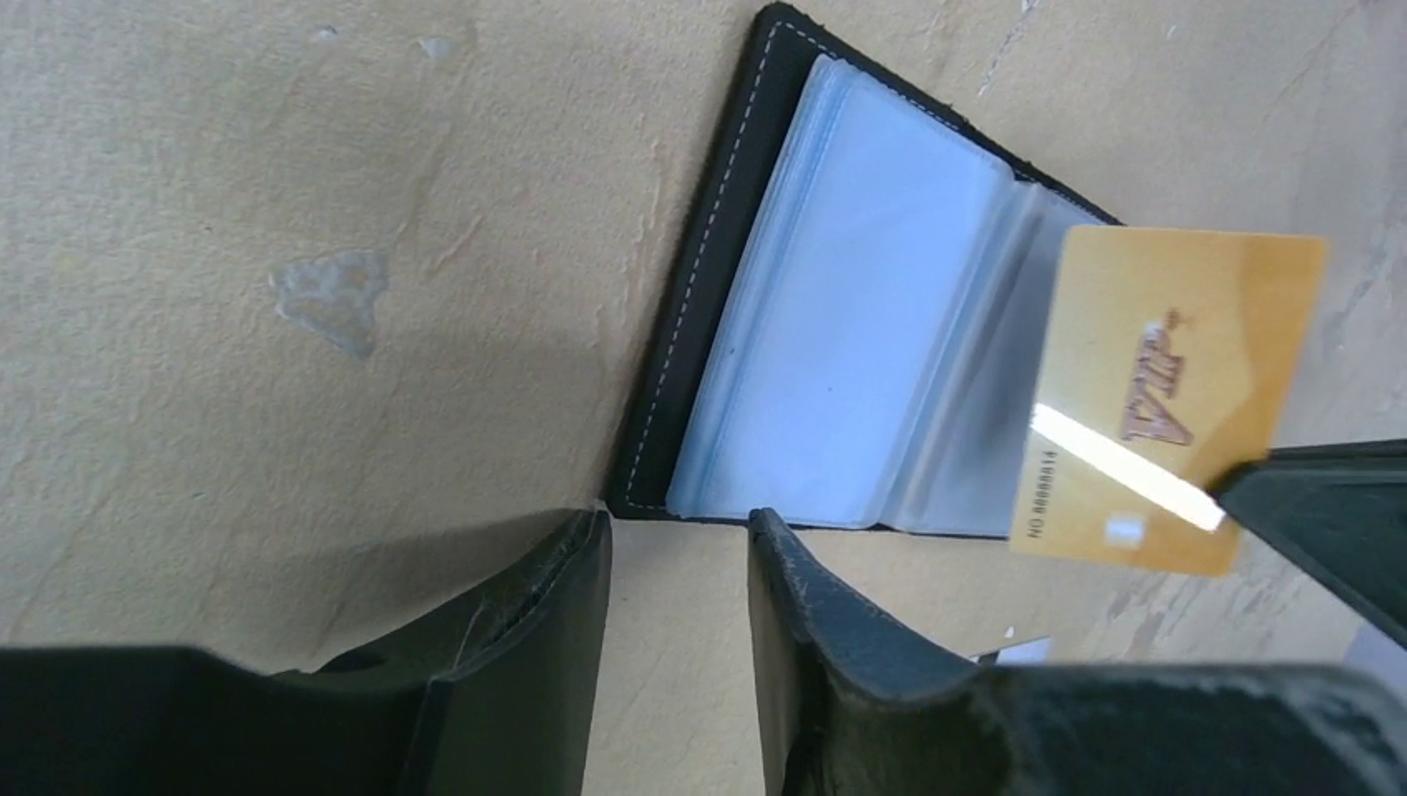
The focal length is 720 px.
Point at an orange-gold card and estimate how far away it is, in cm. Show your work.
Pixel: (1180, 310)
Opposite edges: (1137, 565), (1198, 231)
Span in the image = √((1198 − 1137)² + (565 − 231)²) = 340 px
True span ≈ 8.3 cm
Depth = focal length × true span / span in the image = 720 × 8.3 / 340 = 17.6 cm
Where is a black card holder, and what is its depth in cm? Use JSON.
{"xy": [788, 40], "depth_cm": 13.2}
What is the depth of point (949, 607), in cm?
23.9
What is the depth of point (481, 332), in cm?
12.6
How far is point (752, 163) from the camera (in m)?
0.137
